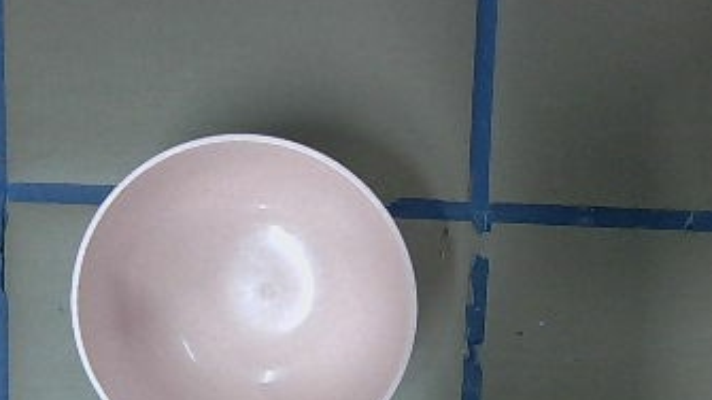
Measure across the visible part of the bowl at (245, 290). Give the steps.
Physical size ~ 15.2 cm
Edge pixels: (71, 304), (415, 304)
Apparent size = 415 - 71 = 344 px
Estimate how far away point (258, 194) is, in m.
0.473
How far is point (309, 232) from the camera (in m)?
0.482
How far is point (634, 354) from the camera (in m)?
0.498
